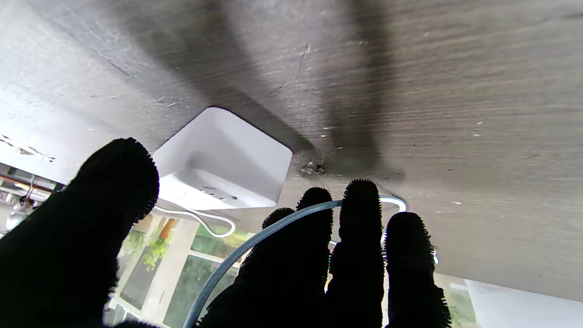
(1) Range to point x=387, y=131? Answer in cm. Roughly is fine. Format: JSON
Solution: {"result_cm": 10}
(2) Range to point x=291, y=109? Answer in cm. Roughly is fine. Format: JSON
Solution: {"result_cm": 10}
(3) Range to point x=9, y=17? Answer in cm. Roughly is fine. Format: JSON
Solution: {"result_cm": 9}
(4) Range to point x=454, y=297? Answer in cm. Roughly is fine. Format: JSON
Solution: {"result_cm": 42}
(5) Range to point x=252, y=42? Answer in cm. Roughly is fine. Format: JSON
Solution: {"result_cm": 7}
(6) Range to point x=441, y=147? Answer in cm. Roughly is fine. Format: JSON
Solution: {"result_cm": 10}
(7) Point x=377, y=51: more than 3.1 centimeters from the lens or not? Format: JSON
Solution: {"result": true}
